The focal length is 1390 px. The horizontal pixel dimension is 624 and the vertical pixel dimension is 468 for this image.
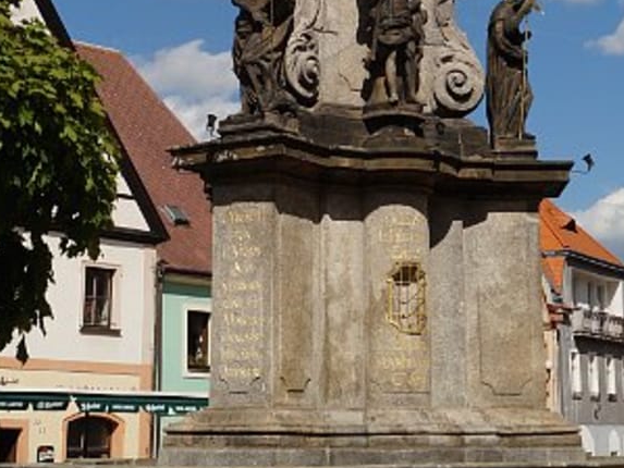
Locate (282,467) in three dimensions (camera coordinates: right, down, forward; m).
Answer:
(-0.21, 1.66, 9.88)

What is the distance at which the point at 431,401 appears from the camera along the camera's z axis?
1241cm

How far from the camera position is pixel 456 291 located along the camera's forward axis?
42.3 feet

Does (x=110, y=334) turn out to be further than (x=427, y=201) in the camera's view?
Yes

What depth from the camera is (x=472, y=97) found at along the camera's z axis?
13516mm

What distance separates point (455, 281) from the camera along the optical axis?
12.9m

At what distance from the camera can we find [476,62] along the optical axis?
13648 mm

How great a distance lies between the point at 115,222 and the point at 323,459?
2088cm

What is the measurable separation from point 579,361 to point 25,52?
1488 inches

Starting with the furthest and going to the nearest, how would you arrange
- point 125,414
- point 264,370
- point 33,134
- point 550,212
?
point 550,212 → point 125,414 → point 33,134 → point 264,370

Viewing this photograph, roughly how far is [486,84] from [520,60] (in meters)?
0.40

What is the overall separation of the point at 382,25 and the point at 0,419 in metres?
18.6

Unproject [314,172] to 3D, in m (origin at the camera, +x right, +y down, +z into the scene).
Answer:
(0.02, -0.54, 12.30)

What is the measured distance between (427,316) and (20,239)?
5.66 metres

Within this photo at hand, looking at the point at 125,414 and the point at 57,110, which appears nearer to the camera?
the point at 57,110

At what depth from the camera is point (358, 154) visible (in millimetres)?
12361

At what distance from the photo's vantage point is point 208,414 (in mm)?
11781

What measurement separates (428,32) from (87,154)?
3.97 m

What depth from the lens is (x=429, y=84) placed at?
1348 cm

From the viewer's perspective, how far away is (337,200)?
12.6m

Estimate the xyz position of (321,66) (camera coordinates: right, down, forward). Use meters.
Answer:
(0.09, -1.58, 13.14)

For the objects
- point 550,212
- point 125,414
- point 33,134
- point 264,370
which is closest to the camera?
point 264,370
